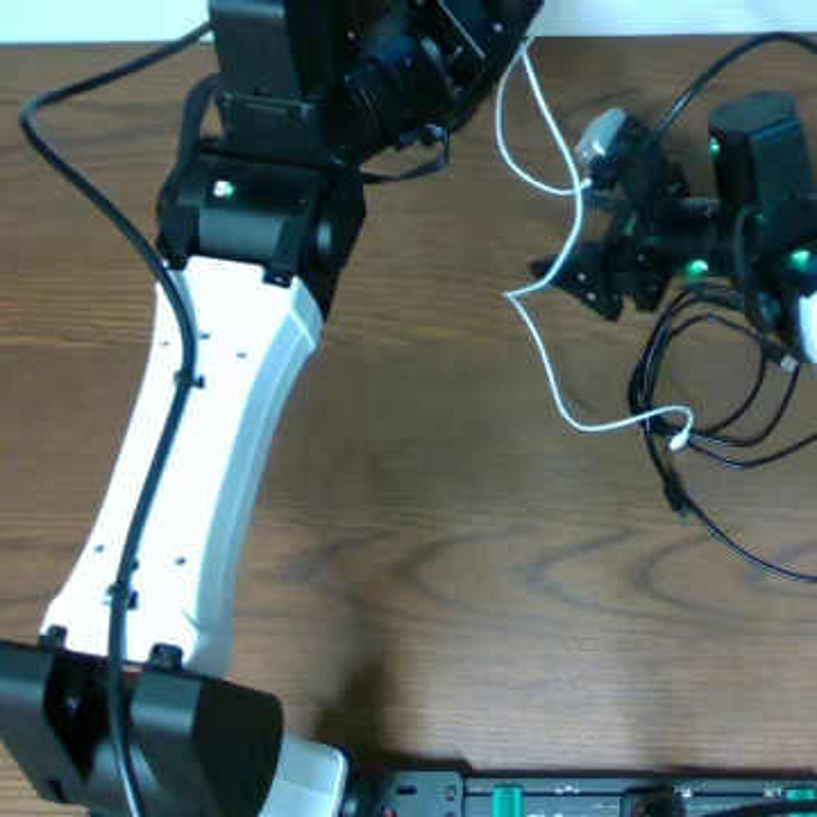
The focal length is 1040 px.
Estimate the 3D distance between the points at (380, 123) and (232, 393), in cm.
18.4
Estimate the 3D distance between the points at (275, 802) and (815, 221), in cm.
48.8
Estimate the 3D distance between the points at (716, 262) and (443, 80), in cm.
25.1
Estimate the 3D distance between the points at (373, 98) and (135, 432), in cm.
21.5
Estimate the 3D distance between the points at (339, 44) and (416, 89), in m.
0.068
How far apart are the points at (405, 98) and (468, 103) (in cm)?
5.0
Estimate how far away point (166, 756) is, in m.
0.412
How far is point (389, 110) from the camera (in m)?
0.549
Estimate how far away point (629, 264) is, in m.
0.737
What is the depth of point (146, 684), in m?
0.401
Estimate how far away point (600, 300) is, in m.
0.774
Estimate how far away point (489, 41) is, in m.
0.551
